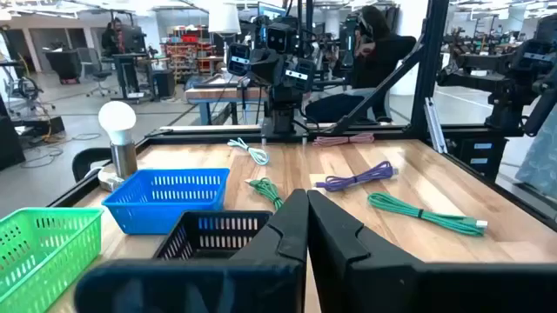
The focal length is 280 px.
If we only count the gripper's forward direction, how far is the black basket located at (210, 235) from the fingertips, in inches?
about 7.1 inches
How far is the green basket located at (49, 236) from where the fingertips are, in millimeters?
about 407 millimeters
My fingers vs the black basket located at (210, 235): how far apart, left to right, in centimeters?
left by 9.3 centimeters
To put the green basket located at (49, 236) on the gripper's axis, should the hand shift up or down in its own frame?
down
